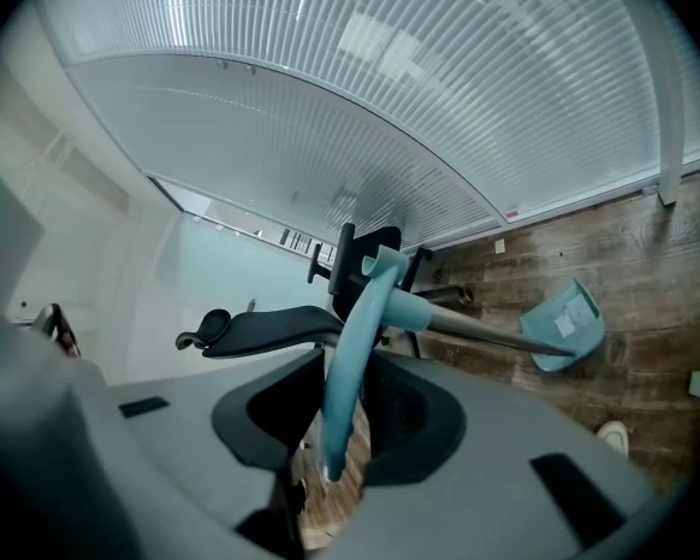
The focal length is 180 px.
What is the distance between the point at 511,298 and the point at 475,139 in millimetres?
559

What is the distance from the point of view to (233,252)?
1.89 m

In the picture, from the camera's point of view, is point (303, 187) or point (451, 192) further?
point (303, 187)

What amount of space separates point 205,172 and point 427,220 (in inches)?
51.72

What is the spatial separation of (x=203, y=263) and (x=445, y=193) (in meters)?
2.36

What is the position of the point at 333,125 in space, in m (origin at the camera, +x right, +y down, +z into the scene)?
(-0.050, -0.479, 0.453)

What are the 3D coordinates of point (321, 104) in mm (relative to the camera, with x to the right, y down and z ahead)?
(-81, -501, 382)

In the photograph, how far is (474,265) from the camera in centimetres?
74.7

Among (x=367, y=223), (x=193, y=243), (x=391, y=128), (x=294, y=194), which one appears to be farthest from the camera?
(x=193, y=243)

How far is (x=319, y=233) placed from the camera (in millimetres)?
1263

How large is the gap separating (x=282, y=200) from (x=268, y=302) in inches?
54.03

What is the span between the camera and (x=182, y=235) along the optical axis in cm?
166.3

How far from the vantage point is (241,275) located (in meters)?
1.91

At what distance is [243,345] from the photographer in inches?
21.30

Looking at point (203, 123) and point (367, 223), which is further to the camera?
point (367, 223)

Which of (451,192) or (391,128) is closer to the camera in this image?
(391,128)

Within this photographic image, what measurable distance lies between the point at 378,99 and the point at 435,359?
0.99 metres

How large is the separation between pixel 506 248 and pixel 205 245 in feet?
8.63

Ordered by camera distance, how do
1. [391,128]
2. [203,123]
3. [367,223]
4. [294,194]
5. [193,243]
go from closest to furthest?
1. [391,128]
2. [203,123]
3. [294,194]
4. [367,223]
5. [193,243]

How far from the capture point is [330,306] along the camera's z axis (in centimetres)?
226.0

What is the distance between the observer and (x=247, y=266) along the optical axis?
6.354 feet

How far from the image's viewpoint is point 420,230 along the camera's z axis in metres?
0.93

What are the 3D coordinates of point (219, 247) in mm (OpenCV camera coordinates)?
(-1527, -353, 1832)
